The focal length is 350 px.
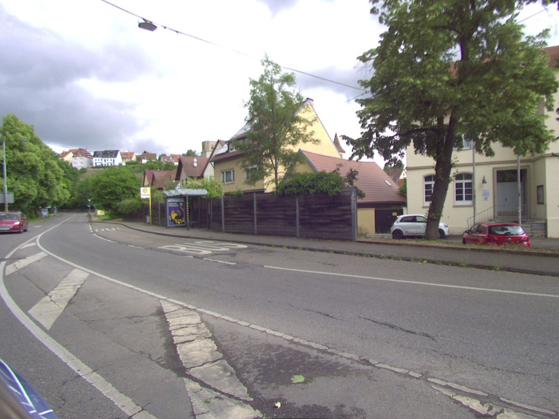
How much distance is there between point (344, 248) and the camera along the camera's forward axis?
11.7 m

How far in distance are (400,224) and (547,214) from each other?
26.5ft

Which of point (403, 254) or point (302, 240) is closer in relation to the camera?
point (403, 254)

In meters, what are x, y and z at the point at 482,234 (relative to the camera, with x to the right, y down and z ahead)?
(8.16, 1.00, 13.69)

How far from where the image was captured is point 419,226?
21884 millimetres

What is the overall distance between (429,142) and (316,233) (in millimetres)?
6173

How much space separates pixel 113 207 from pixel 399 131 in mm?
43822

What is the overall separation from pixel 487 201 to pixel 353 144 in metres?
13.0

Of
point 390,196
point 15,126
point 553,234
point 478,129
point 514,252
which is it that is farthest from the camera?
point 15,126

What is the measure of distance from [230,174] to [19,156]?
3241 cm

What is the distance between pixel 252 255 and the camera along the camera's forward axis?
11.9 metres

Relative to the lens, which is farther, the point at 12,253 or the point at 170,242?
the point at 170,242

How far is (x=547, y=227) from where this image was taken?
753 inches

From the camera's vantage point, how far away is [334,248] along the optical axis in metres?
11.9

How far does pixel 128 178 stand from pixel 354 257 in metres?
47.4

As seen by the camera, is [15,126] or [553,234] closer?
[553,234]

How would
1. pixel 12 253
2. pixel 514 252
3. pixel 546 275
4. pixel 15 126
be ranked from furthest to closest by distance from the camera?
pixel 15 126 > pixel 12 253 > pixel 514 252 > pixel 546 275

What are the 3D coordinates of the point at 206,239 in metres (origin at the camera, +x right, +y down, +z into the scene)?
(-3.60, 1.44, 17.35)

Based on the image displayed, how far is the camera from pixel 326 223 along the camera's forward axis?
46.3 feet

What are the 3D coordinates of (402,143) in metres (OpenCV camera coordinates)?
(5.67, -2.96, 15.87)

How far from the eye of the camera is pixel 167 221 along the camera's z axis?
86.3 ft

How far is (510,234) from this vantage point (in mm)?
12883

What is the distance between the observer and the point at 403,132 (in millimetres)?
14705
